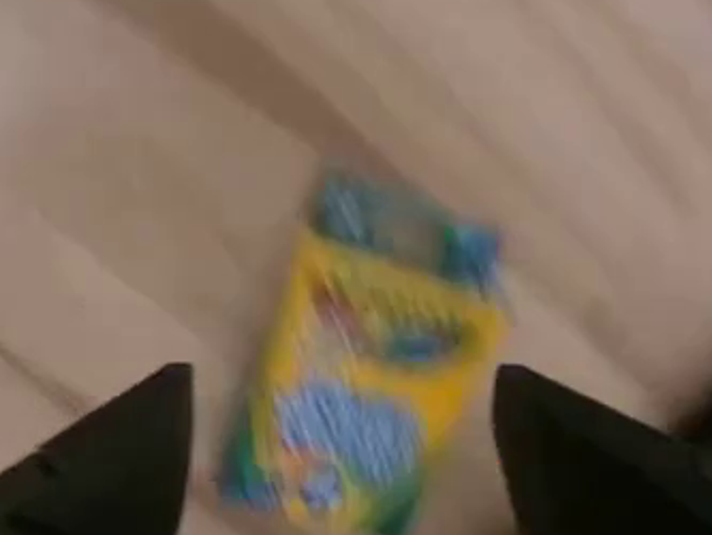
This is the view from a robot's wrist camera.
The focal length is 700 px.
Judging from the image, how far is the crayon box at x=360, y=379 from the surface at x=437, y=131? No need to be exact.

approximately 9 cm

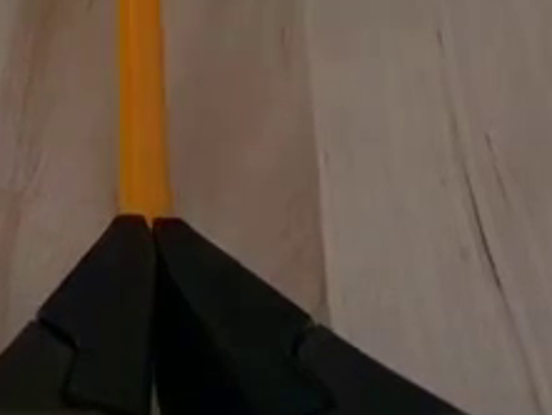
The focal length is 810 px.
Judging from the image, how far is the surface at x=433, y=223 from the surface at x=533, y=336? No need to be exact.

approximately 2 cm

